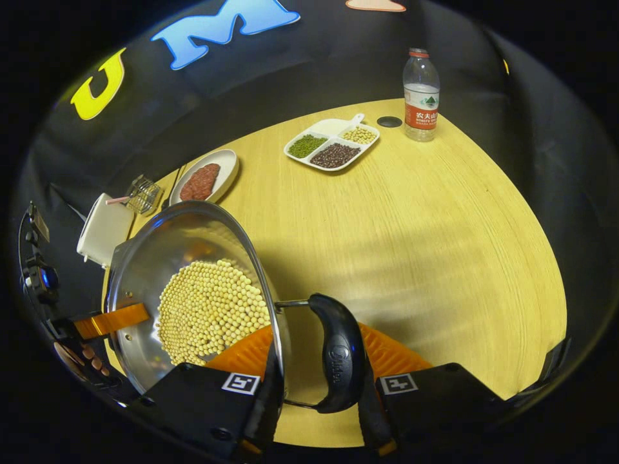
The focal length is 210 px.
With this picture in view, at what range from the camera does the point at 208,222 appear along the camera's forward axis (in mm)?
182

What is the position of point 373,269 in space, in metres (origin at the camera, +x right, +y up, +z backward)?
(0.075, -0.049, -0.231)

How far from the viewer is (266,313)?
171mm

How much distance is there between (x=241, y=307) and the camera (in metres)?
0.183

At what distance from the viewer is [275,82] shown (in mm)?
405

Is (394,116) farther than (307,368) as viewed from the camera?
Yes

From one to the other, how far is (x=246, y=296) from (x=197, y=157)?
620 millimetres

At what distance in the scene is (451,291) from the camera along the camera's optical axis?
182 millimetres

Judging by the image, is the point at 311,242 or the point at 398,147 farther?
the point at 398,147

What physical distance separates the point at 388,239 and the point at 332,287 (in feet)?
0.316

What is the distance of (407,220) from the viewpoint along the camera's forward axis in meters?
0.247

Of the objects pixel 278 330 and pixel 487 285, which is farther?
pixel 487 285

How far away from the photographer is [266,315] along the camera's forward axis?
6.71 inches

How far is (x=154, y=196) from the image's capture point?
49.0cm

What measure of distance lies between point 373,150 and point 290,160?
163mm

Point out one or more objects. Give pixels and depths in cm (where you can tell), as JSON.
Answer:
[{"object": "pot", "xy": [163, 251], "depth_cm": 21.4}, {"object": "divided dish", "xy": [334, 145], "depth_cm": 36.0}, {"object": "water bottle", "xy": [421, 93]}, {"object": "wooden table", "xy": [421, 225], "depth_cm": 23.6}]

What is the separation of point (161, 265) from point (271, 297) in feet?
0.670

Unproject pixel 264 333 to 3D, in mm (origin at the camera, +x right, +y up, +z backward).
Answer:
(-30, -74, -117)
